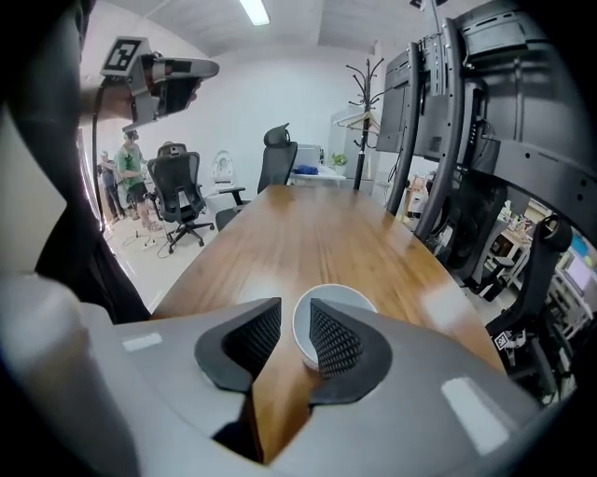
For this image, determine the depth of the spot at pixel (345, 129). [feet] No need to be exact. Just the number.
Answer:
4
Camera-to-spot at pixel (196, 250) range? [feet] No need to be exact. Just the number.
Answer:
5
Of the spot at pixel (281, 217) and the spot at pixel (417, 186), which is a longer way from the camera?
Answer:
spot at pixel (417, 186)
Quick one: depth of the spot at pixel (220, 144)? [feet] No need to be exact. Just the number.
Answer:
6
Camera distance of the spot at pixel (333, 109)? [feet] No need to be exact. Just the number.
Answer:
5
how far is the spot at pixel (351, 213) from the spot at pixel (196, 250) in real life
[feet] No need to be exact. Just the number.
Answer:
5
Checking: how far is the spot at pixel (281, 217) from the spot at pixel (345, 129)? [feet] No need to be exact. Just the number.
Answer:
5
